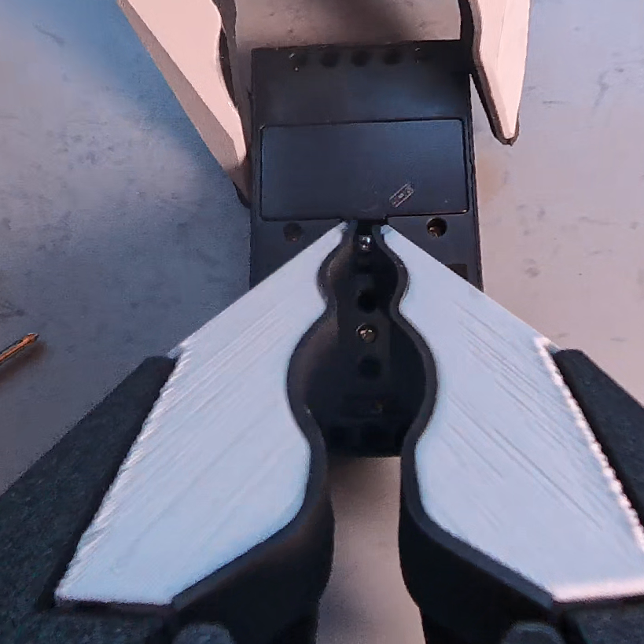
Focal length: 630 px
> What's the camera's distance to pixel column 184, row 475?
approximately 0.079 meters
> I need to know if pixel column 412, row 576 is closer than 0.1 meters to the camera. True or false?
true
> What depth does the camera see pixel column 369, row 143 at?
approximately 0.160 meters
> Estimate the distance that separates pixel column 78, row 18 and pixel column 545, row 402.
approximately 0.187 meters
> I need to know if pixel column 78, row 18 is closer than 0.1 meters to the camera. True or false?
false
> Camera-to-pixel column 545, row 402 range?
approximately 0.086 meters
